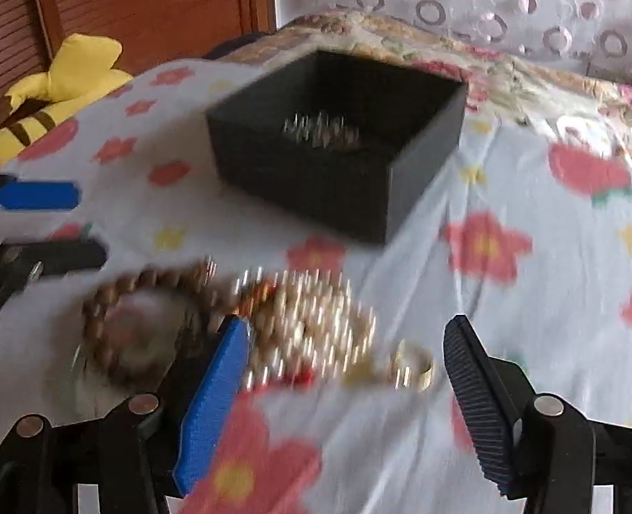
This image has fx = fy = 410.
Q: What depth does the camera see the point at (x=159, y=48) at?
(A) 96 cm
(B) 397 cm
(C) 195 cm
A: A
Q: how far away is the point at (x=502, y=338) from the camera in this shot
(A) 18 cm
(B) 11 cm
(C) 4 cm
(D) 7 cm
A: A
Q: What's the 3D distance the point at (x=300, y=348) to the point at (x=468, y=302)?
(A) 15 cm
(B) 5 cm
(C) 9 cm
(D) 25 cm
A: C
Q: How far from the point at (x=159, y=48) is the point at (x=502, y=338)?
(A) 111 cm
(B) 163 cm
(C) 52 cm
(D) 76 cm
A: A
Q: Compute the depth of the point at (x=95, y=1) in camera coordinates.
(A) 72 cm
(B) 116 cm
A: A
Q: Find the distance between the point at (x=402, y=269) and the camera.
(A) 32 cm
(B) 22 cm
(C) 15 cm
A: B
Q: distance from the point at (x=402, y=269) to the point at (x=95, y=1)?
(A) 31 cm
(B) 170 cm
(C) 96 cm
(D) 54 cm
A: C
